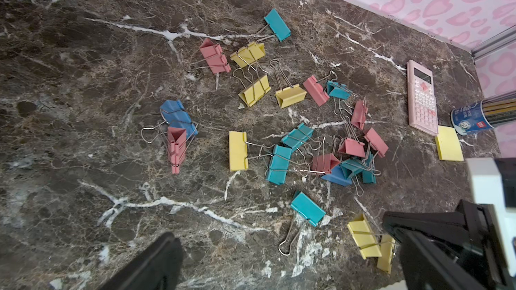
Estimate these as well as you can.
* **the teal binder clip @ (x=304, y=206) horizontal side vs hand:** Right.
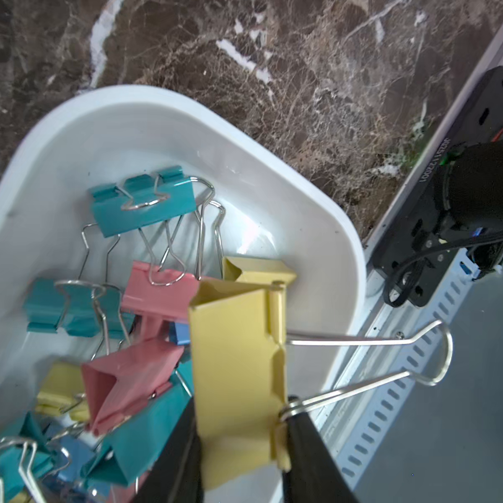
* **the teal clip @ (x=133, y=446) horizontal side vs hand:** Left.
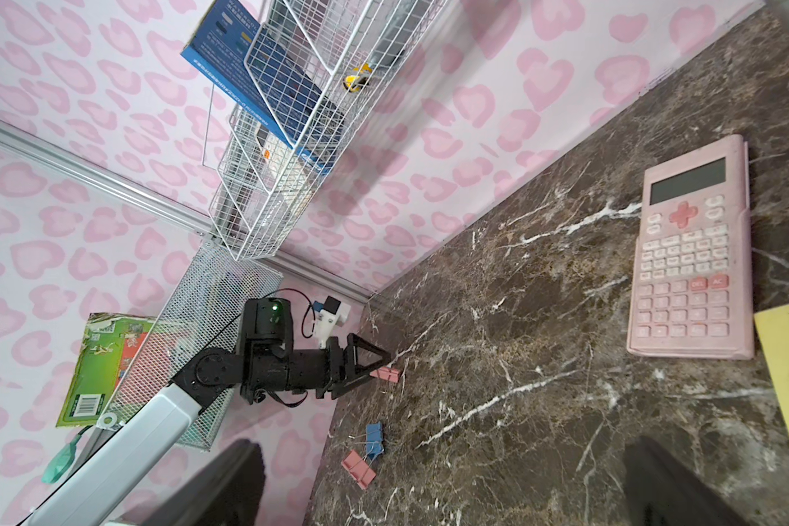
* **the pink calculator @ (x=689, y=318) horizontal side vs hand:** Right.
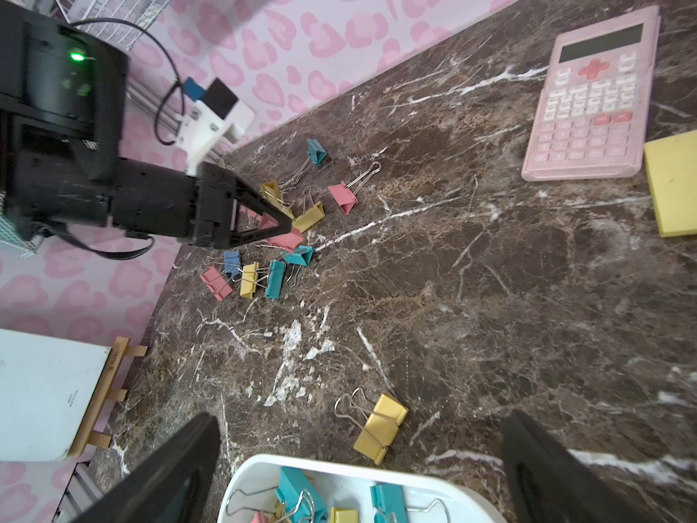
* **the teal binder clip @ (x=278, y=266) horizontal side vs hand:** Left.
